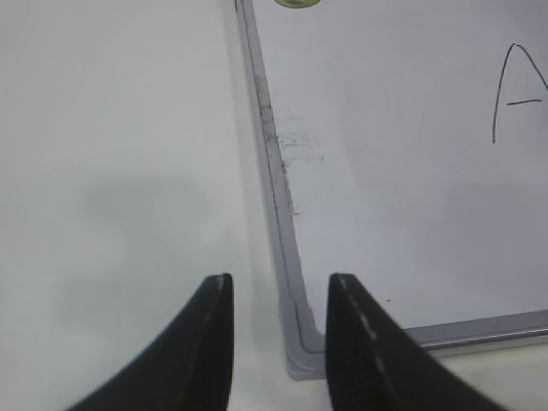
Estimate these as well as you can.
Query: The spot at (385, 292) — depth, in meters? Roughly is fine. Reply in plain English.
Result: The spot at (385, 292) sits 0.33 m from the camera.
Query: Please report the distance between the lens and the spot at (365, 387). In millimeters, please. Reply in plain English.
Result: The estimated depth of the spot at (365, 387) from the camera is 82 mm.
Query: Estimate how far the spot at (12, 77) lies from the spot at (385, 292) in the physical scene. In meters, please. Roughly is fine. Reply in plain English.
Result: Taking depth into account, the spot at (385, 292) and the spot at (12, 77) are 0.40 m apart.
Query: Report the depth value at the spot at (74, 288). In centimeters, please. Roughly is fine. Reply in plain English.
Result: From where the picture was taken, the spot at (74, 288) is about 34 cm away.
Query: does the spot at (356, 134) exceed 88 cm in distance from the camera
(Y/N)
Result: N
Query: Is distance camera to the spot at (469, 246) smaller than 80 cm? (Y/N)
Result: Y
